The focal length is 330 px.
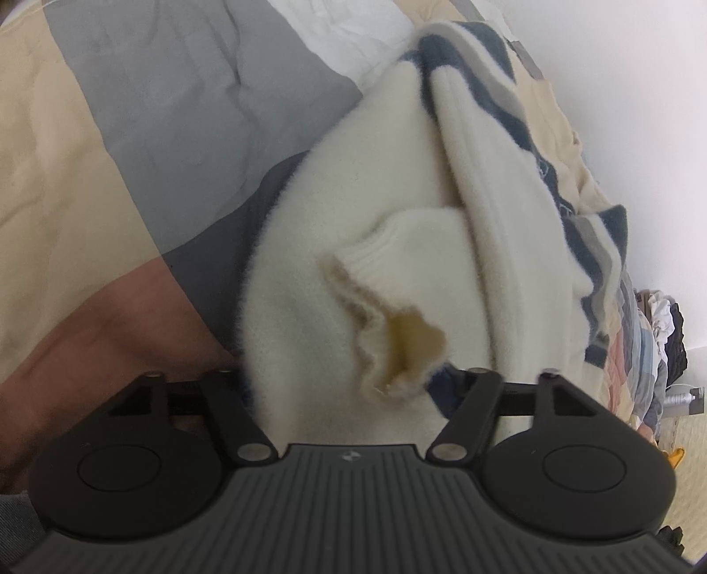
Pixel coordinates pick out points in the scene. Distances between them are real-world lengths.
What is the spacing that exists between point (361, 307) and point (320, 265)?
21mm

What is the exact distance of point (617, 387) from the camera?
513 millimetres

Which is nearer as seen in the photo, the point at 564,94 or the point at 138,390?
the point at 138,390

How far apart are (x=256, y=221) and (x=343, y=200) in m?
0.039

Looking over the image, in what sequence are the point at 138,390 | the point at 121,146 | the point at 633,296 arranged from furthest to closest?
the point at 633,296 → the point at 121,146 → the point at 138,390

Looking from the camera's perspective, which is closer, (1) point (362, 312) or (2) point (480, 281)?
(1) point (362, 312)

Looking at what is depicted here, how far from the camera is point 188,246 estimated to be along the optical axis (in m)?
0.123

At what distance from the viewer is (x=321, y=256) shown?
122mm

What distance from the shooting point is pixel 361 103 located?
172 mm

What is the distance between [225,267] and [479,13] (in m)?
0.678

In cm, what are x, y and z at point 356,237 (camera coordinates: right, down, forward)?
(0.0, -1.7, 13.8)

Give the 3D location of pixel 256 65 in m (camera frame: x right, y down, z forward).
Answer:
(-0.059, -0.126, 0.162)

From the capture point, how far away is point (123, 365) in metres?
0.097

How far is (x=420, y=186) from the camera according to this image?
0.177 metres

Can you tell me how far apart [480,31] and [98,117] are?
0.363 metres

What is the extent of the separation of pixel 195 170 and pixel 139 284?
57mm

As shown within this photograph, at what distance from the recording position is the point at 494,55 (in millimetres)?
273

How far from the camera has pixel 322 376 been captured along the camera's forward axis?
11.7cm

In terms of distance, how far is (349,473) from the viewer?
5.5cm

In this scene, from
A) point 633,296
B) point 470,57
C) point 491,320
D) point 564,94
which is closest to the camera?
point 491,320

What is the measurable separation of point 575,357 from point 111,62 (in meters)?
0.440

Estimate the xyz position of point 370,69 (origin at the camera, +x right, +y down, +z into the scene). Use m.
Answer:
(0.011, -0.158, 0.217)

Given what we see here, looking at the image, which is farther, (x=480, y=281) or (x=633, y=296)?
(x=633, y=296)
